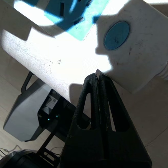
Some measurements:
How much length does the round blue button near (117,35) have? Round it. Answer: Roughly 2 cm at its longest.
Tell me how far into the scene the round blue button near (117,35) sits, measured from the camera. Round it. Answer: That's 11 cm.
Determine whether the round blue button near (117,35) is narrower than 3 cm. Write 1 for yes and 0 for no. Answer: 1
